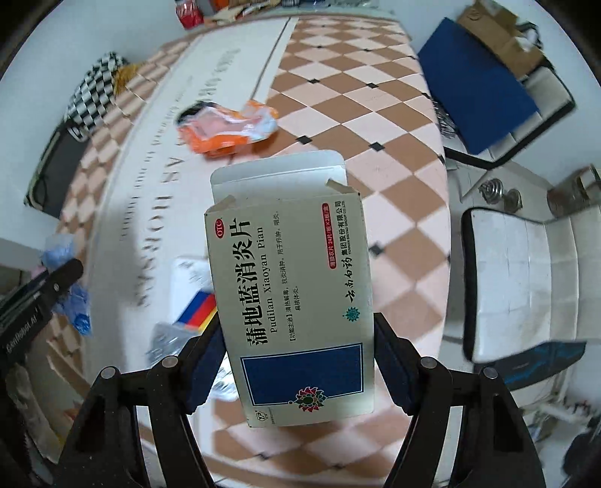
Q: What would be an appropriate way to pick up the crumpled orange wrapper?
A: Pinch it lightly by a raised fold.
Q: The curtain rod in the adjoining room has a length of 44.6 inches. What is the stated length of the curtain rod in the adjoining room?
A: The curtain rod is stated to be 44.6 inches long.
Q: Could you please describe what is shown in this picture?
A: A black two-fingered gripper holds a pale carton with Chinese writing above a table with a brown and white diamond pattern, on which a crumpled orange wrapper and other items lie, with white chairs alongside.
Q: Compare the depth of point (420, 331) and the box @ (293, 285); which is closer to the camera?
A: the box @ (293, 285)
Q: quick q: point (443, 157) under 0.4 metres from the cam?
A: yes
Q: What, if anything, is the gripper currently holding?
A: The gripper is holding a pale carton printed with Chinese characters and a dark blue panel.
